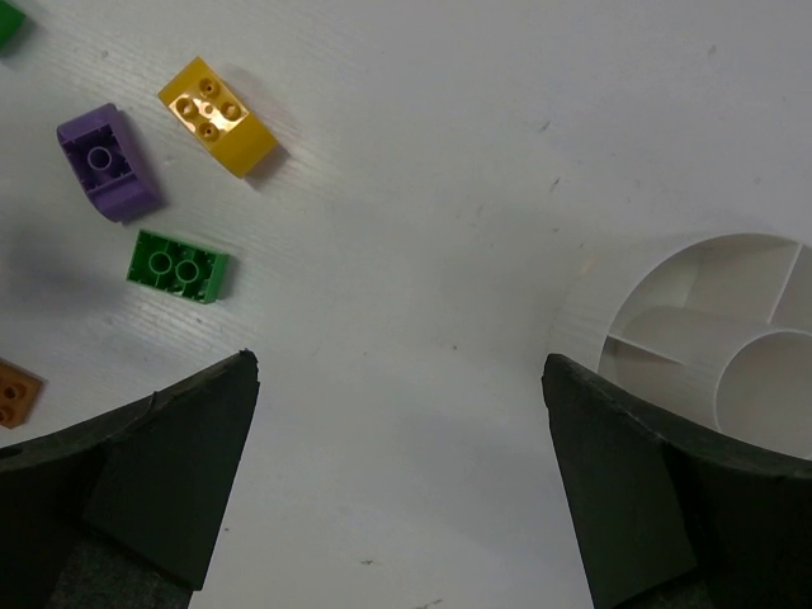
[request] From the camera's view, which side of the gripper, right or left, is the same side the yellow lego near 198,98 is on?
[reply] left
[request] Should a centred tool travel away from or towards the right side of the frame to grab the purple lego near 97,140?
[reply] away from
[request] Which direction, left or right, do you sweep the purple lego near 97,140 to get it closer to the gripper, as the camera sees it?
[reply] right
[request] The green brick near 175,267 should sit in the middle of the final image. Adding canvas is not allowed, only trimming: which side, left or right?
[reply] right
